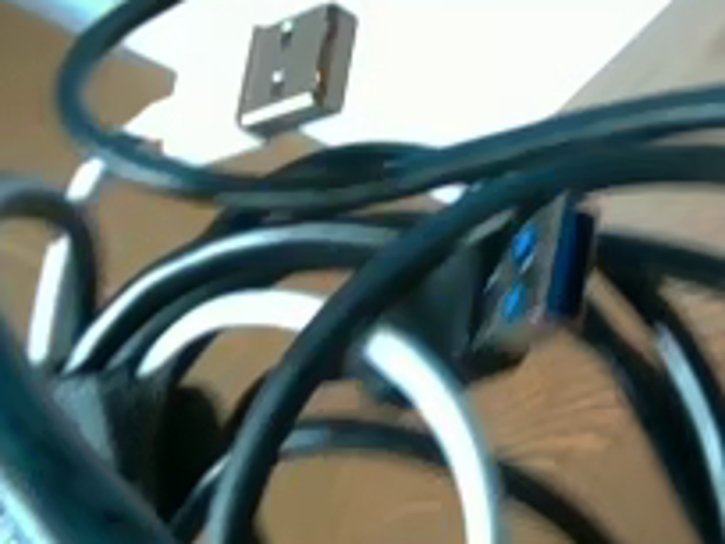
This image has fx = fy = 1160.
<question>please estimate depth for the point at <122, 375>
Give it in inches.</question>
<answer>The depth is 5.7 inches.</answer>
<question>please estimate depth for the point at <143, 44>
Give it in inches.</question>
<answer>The depth is 43.8 inches.</answer>
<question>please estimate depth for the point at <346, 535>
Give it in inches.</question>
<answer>The depth is 38.3 inches.</answer>
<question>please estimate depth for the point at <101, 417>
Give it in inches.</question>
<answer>The depth is 5.5 inches.</answer>
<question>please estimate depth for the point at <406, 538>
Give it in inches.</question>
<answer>The depth is 31.7 inches.</answer>
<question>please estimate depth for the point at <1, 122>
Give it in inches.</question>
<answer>The depth is 41.3 inches.</answer>
